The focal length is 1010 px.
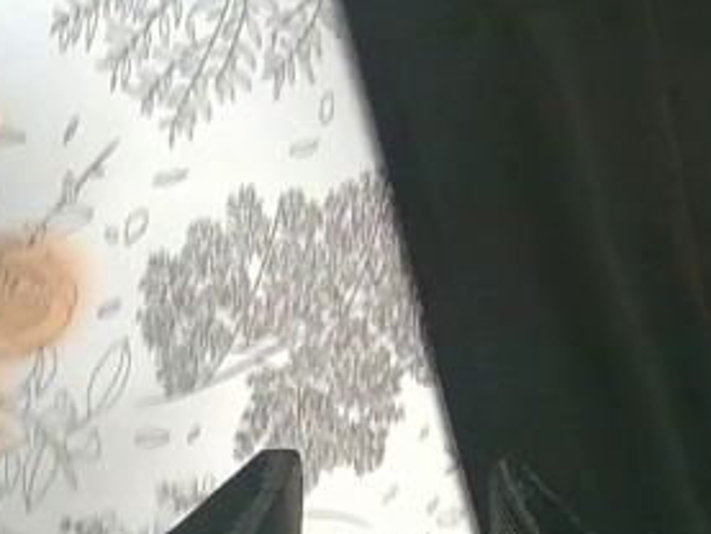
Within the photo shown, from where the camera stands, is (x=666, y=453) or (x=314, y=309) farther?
(x=666, y=453)

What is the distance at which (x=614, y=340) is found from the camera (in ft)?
1.042

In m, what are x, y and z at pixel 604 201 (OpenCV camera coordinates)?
(0.077, -0.020, 0.309)

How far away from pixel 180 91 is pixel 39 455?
100 millimetres

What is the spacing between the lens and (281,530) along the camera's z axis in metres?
0.121

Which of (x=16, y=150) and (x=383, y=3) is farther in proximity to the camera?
(x=383, y=3)

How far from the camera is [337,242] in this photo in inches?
11.04

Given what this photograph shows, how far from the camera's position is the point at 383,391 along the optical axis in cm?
29.3

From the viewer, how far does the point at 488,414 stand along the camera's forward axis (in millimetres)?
305

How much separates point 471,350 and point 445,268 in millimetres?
27

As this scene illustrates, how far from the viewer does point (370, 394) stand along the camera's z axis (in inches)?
11.48

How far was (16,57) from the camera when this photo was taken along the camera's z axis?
24.3 centimetres

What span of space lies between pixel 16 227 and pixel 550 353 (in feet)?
0.522

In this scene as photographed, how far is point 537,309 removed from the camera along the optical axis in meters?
0.305

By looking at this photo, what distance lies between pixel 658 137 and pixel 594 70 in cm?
3.1

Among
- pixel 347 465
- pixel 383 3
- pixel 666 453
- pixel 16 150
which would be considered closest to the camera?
pixel 16 150

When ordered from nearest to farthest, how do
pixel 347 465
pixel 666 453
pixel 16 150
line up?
1. pixel 16 150
2. pixel 347 465
3. pixel 666 453

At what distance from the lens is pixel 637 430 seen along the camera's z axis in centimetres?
32.8

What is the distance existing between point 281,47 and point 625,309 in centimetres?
13.5

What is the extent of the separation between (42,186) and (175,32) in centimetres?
5.0

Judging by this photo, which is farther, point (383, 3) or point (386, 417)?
point (386, 417)

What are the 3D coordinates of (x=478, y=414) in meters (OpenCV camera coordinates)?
(0.038, 0.045, 0.304)

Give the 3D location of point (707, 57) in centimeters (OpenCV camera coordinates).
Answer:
(10.9, -6.5, 31.4)
